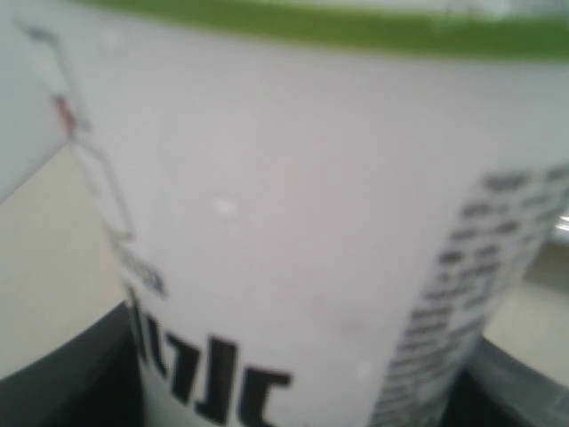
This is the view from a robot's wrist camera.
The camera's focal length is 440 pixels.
Q1. Depth-wise, which is further back, the spot at 28,302 or the spot at 17,206?
A1. That would be the spot at 17,206.

Q2. For this image, determine the depth of the spot at 58,280.
A2. About 240 mm.

Q3. How far away does the spot at 507,310 sit from the point where this was shot?
A3. I'd say 157 mm.

Q4. What is the depth value of the spot at 76,189?
A4. Depth: 300 mm.

Q5. How far from the camera would you say the spot at 32,213 is?
A5. 294 mm.

Q6. please estimate depth for the spot at 76,326
A6. Estimated at 212 mm.

Q7. how far is it the spot at 28,302 to the spot at 58,280
A7. That's roughly 18 mm.

